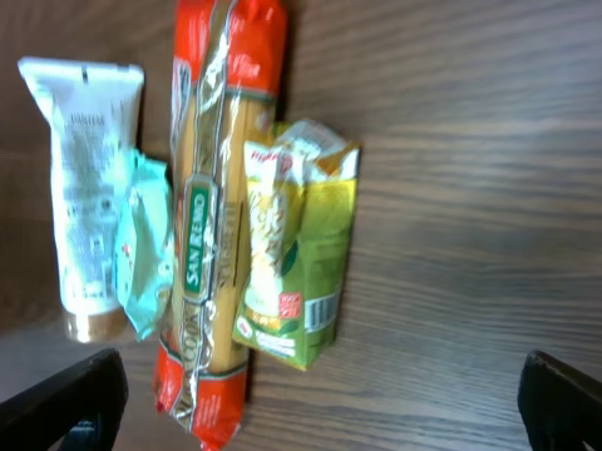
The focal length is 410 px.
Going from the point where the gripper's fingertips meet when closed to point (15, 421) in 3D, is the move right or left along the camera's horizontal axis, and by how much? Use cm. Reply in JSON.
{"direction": "left", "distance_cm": 4.9}

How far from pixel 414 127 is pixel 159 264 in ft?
0.626

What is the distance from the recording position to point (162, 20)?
0.297 meters

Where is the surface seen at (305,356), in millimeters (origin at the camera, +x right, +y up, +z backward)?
(3, -74, -230)

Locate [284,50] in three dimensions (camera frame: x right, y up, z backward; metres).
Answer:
(-0.010, 0.108, -0.252)

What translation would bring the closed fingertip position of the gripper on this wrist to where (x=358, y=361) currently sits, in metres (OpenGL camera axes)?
(0.032, -0.052, -0.162)

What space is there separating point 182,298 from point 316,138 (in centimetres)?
13.1

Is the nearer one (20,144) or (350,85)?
(350,85)

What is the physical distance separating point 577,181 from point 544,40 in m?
0.068

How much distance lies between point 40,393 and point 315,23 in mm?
230

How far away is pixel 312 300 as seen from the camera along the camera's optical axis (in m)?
0.228

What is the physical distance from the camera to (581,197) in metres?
0.185

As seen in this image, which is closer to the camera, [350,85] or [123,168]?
[350,85]

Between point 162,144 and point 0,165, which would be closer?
point 162,144

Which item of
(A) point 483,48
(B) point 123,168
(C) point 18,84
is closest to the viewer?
(A) point 483,48

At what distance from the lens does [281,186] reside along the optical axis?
0.687 feet

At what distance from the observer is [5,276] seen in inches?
18.05

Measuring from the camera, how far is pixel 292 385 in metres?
0.285

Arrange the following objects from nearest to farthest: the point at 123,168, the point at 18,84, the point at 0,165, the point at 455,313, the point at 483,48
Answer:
the point at 483,48 < the point at 455,313 < the point at 123,168 < the point at 18,84 < the point at 0,165

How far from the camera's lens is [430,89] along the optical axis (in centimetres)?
21.2

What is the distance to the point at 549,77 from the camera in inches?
7.26

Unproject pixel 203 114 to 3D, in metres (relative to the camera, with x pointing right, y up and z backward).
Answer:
(-0.056, 0.064, -0.238)

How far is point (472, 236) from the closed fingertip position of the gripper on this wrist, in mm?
149

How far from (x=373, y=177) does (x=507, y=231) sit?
0.078 metres

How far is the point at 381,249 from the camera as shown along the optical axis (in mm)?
238

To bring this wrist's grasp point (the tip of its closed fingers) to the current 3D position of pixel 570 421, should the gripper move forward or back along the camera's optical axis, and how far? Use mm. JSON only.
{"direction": "back", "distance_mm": 20}

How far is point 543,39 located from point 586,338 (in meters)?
0.146
